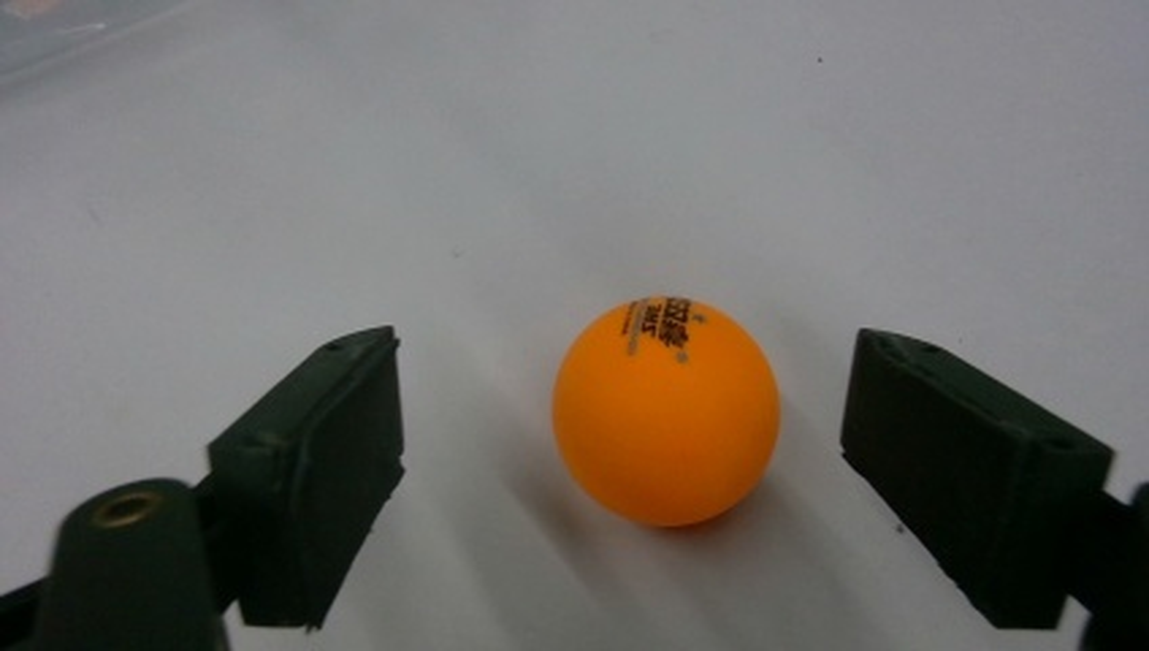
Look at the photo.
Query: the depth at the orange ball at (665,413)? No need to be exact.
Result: Approximately 9 cm
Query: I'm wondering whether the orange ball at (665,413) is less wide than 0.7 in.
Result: No
